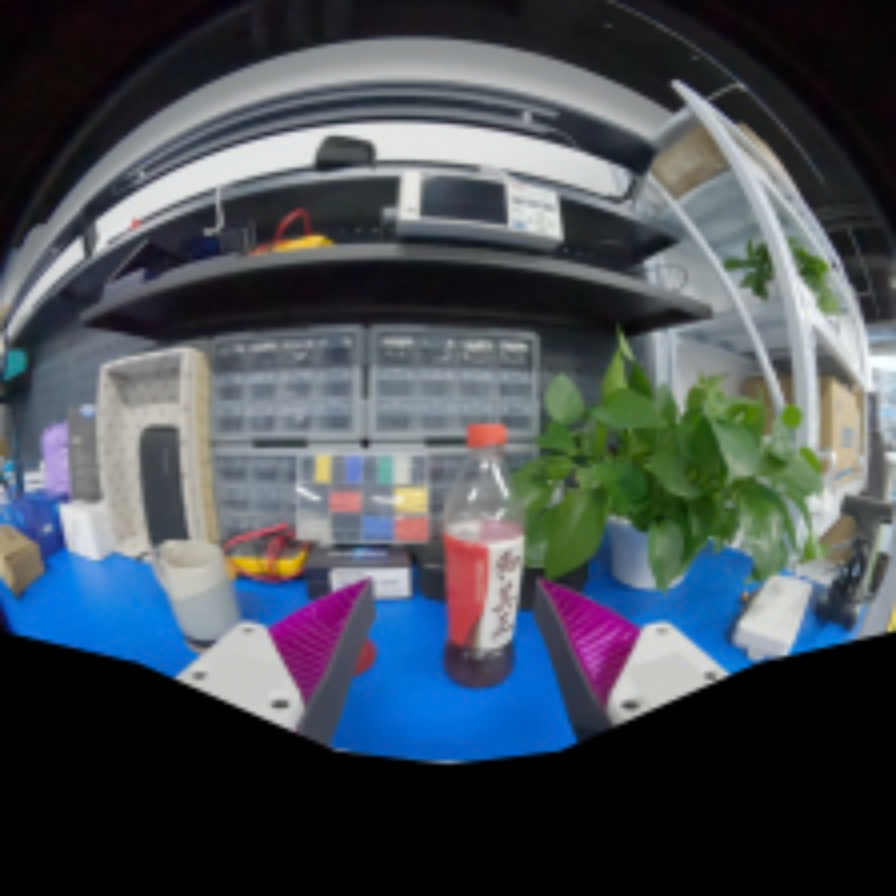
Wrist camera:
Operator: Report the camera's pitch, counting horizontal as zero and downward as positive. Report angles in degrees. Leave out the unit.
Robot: 5
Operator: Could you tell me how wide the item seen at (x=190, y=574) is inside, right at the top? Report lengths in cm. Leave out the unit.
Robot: 7.0
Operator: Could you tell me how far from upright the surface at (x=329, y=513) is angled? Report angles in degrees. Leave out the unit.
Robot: 13
